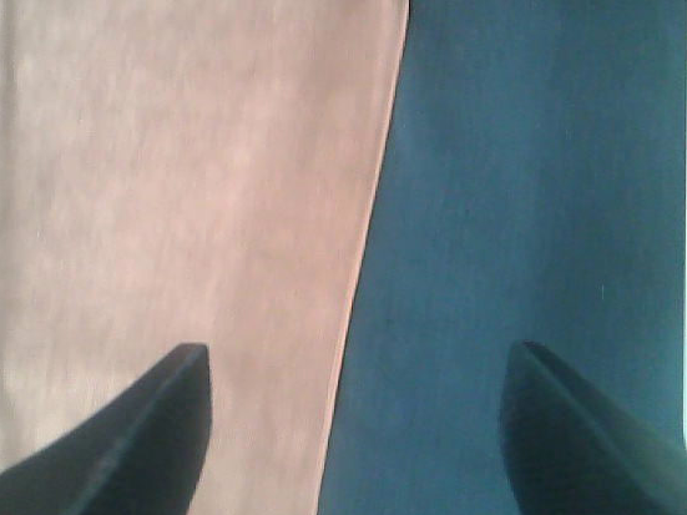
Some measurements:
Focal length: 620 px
Is the spot at pixel [475, 110] more than 25 cm from where the picture was taken?
[A] No
[B] Yes
B
What's the depth to the spot at pixel [658, 390]?
[A] 19.9 cm
[B] 6.8 cm
[C] 34.0 cm
[D] 11.7 cm
C
Give the depth of the spot at pixel [263, 425] relative to the camera.
[A] 39.2 cm
[B] 79.7 cm
A
What's the 3D distance the spot at pixel [475, 110] to the spot at pixel [508, 74]?
2.8 cm
distance camera the spot at pixel [237, 458]
[A] 83.3 cm
[B] 39.6 cm
B
So how far away from us is the spot at pixel [508, 74] in this picture?
[A] 7.7 cm
[B] 36.2 cm
[C] 78.6 cm
[D] 16.7 cm
B
